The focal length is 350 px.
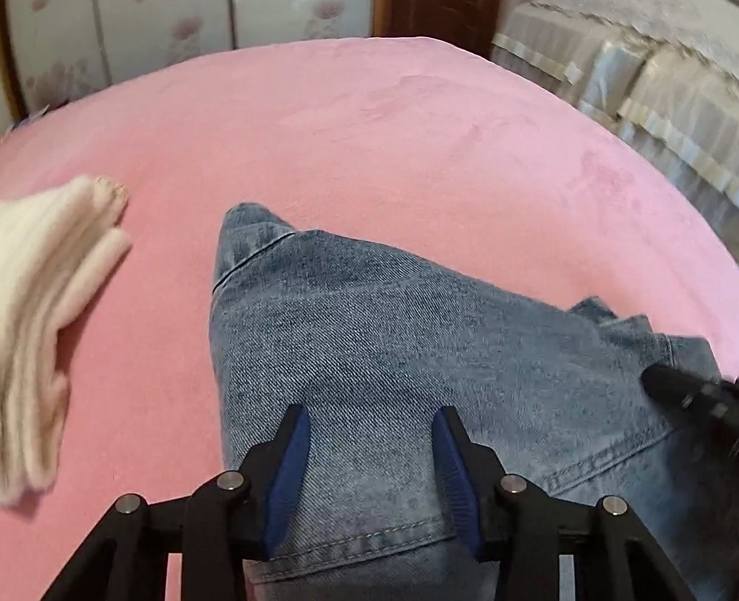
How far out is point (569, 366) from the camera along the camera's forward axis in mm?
159

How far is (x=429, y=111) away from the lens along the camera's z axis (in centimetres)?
43.6

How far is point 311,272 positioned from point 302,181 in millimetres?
166

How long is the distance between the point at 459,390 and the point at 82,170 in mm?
555

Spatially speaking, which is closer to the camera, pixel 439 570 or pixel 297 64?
pixel 439 570

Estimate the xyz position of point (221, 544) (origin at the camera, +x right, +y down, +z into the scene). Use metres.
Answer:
(-0.029, 0.047, 0.052)

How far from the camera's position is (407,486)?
109 mm

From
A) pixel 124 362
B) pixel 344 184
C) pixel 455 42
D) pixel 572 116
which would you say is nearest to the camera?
pixel 124 362

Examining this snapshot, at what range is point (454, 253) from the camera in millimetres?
241

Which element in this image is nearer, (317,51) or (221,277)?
(221,277)

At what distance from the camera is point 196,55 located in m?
1.312

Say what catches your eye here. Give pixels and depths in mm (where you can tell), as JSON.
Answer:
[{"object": "pink bed", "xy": [396, 128], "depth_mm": 386}, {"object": "folded cream garment", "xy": [6, 328]}, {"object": "covered sofa", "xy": [681, 98]}]

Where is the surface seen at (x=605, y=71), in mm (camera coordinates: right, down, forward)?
(796, -795, 807)

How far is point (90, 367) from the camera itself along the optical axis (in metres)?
0.166

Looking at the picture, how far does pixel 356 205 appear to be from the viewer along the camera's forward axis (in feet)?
0.895

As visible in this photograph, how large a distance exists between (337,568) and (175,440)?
106 mm

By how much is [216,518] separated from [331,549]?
5.1 cm

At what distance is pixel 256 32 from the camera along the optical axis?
4.345 ft
